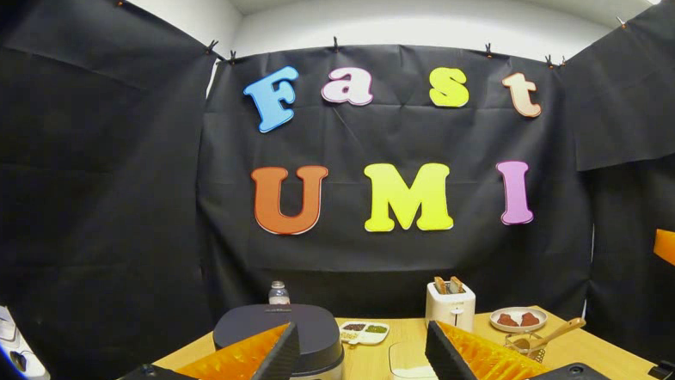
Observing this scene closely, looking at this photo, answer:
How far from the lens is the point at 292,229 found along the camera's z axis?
103.3cm

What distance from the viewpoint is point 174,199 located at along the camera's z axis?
0.969 metres

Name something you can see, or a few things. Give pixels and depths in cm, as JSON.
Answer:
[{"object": "shut rice cooker", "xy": [318, 344], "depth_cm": 35.5}]

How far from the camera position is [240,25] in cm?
169.5

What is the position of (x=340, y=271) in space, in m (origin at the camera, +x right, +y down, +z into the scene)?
(0.008, 0.343, 0.985)

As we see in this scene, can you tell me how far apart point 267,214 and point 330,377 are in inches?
31.34

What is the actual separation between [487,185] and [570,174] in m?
0.401

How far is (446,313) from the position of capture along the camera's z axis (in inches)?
23.60

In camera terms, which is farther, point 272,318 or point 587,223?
point 587,223

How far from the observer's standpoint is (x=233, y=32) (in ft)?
5.344

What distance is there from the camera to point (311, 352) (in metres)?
0.328

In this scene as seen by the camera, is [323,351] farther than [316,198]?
No

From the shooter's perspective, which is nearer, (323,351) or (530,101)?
(323,351)

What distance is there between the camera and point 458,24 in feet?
4.005

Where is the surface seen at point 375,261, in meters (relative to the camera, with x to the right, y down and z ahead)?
(0.138, 0.303, 0.983)

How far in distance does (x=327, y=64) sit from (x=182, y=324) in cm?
142.9

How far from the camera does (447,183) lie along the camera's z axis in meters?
1.002

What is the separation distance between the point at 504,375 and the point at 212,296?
121.5 centimetres
